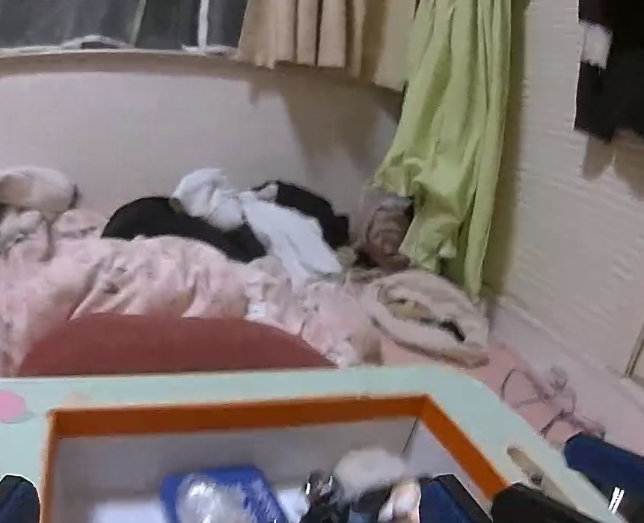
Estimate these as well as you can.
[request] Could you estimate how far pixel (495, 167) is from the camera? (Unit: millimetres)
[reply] That's 1013 millimetres.
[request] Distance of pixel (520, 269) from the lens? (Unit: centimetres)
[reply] 107.1 centimetres from the camera.
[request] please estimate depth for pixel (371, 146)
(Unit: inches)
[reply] It's 60.4 inches away.
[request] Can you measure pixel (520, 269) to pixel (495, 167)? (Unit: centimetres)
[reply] The distance is about 25.5 centimetres.
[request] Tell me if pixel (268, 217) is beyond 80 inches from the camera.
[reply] No.
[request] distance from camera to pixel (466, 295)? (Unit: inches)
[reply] The depth is 40.4 inches.
